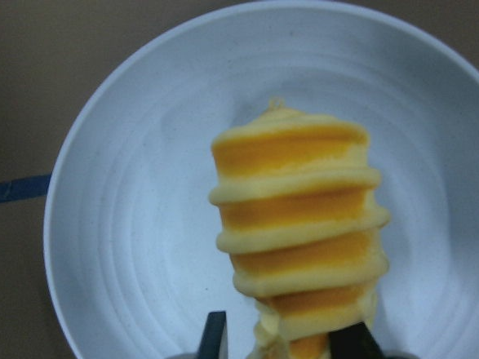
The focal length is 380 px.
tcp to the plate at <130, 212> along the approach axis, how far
Still 2.0 cm.
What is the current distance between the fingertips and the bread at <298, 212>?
About 6.5 cm.
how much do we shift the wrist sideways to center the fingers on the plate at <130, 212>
Roughly 6.9 cm left for the plate at <130, 212>.
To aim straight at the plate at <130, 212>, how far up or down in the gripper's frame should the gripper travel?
Moving 4.8 cm up aligns it.
